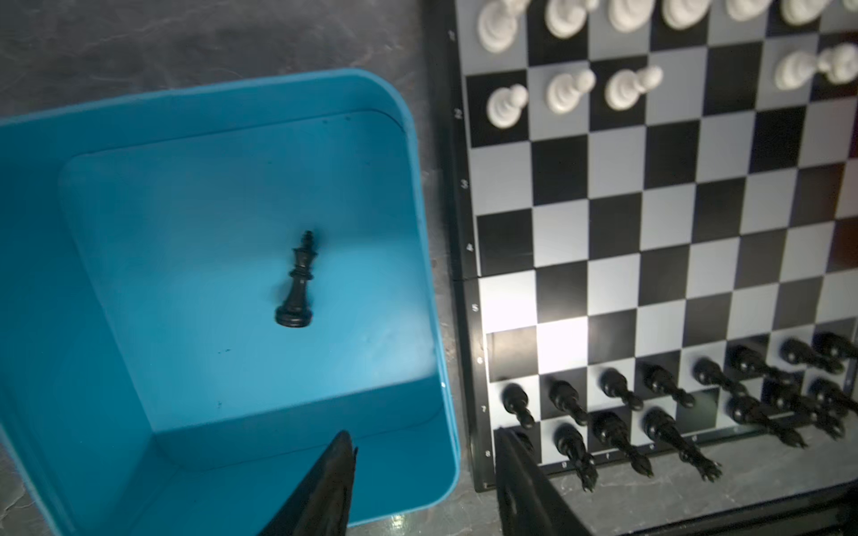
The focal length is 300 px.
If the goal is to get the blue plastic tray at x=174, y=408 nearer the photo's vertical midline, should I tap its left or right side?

Left

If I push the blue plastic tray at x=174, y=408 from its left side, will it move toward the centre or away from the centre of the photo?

Toward the centre

